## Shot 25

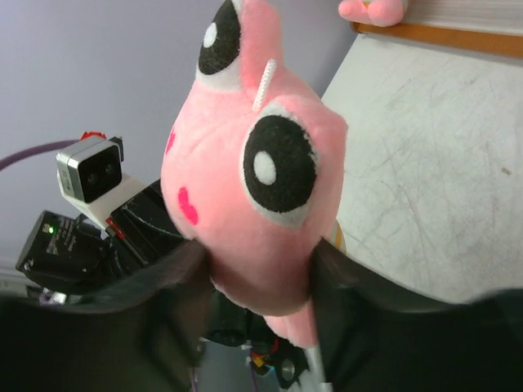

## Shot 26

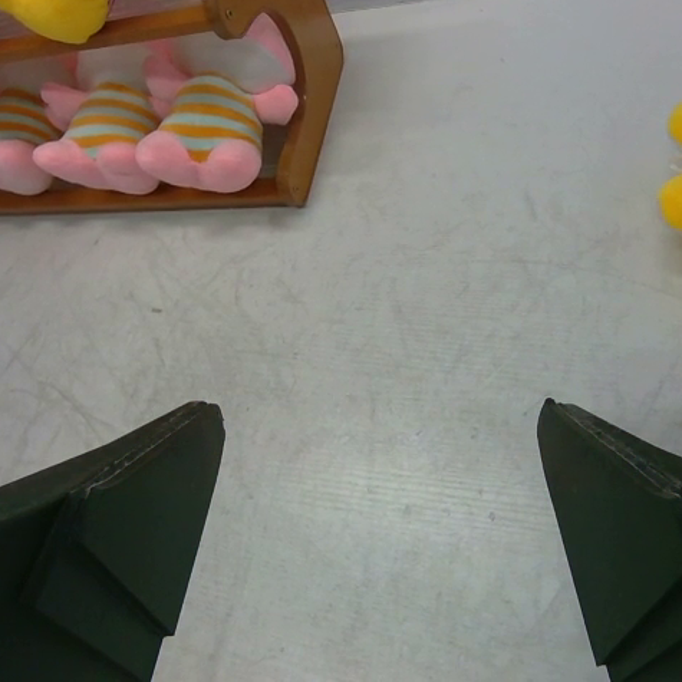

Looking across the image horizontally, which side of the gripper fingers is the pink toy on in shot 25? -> Right
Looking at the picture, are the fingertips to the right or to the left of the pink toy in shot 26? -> Right
